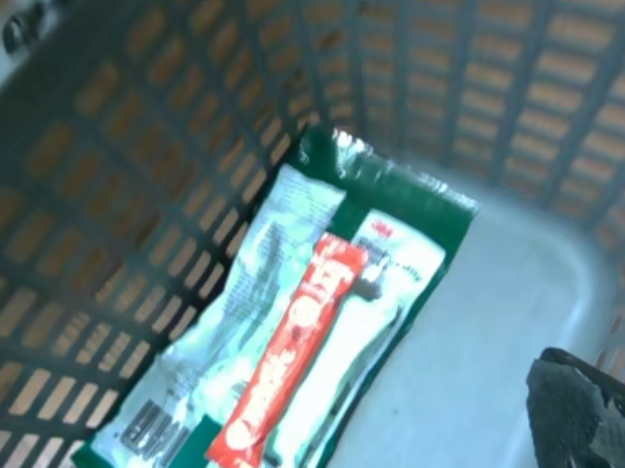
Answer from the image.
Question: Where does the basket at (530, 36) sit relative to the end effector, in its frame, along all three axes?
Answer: It needs 12.7 cm right, 2.9 cm up and 18.3 cm forward.

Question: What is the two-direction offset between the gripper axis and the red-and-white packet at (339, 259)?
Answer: The in-plane displacement from the gripper axis to the red-and-white packet at (339, 259) amounts to 5.0 cm right and 11.0 cm down.

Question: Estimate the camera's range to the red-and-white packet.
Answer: About 33.0 cm from the camera.

